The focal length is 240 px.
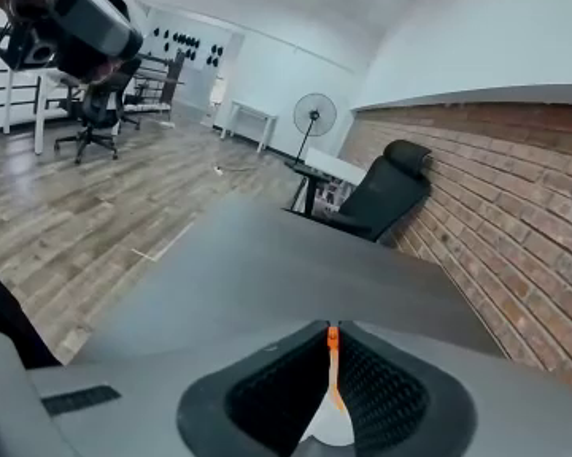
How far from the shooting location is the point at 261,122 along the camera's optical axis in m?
4.20

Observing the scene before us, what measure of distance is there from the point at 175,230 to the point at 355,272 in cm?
143.5

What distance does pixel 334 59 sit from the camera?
3.49 metres

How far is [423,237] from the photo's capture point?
96.2 cm

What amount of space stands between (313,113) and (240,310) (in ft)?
13.11

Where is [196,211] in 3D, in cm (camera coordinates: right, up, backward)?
(-73.3, 12.8, -196.1)

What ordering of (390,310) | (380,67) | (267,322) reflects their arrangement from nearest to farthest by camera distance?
(267,322)
(390,310)
(380,67)

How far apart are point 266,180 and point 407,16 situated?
2763 millimetres

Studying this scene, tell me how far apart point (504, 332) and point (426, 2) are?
109.36 inches

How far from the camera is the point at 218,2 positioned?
340.2cm

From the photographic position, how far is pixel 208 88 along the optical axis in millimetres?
4751

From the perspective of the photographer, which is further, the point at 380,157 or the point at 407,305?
the point at 380,157

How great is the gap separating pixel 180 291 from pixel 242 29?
16.004 ft

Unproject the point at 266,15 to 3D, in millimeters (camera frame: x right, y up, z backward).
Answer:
(-545, 3730, -3376)

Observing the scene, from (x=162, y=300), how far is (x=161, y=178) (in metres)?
2.18

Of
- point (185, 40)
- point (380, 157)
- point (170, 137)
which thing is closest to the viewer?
point (380, 157)

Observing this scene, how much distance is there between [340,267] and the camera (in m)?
0.59

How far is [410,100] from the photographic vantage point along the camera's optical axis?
1.32 metres

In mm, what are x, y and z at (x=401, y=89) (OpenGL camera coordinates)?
(834, 1056, -1481)

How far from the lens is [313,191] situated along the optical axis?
4.781ft

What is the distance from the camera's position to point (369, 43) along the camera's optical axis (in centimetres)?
326.1

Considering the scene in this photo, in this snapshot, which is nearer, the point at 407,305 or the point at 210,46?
the point at 407,305

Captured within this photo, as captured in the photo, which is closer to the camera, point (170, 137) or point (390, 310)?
point (390, 310)
